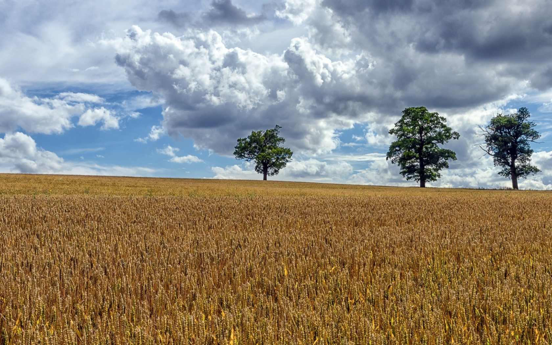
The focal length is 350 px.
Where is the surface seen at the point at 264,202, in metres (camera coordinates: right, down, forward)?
(-0.45, 1.18, 13.73)

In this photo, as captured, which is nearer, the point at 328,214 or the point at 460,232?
the point at 460,232

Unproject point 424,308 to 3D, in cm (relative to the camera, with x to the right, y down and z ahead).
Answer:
(132, 121, 313)

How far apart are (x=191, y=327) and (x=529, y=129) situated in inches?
2069

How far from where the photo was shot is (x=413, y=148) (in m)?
45.8

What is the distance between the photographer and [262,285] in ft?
12.7

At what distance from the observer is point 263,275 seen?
4.00 meters

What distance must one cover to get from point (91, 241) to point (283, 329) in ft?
16.1

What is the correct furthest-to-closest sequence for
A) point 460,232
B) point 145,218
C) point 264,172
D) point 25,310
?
point 264,172
point 145,218
point 460,232
point 25,310

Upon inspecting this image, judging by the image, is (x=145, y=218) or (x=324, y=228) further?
(x=145, y=218)

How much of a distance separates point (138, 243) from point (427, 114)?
47.6 metres

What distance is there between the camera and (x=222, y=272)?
4.14 meters

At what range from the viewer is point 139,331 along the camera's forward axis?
8.18ft

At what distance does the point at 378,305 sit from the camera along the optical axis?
323cm

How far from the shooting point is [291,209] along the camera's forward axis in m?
11.8

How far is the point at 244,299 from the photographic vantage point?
3.36 m

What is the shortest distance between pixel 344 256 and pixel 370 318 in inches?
81.3

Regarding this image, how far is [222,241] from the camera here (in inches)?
237

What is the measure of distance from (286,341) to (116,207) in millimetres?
10370

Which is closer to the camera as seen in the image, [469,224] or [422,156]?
[469,224]

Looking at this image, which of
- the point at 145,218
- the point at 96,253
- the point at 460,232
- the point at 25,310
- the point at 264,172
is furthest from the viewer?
the point at 264,172

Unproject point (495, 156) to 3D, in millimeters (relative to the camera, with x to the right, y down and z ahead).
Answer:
(28013, -2074, 44969)

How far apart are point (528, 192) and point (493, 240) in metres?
34.3
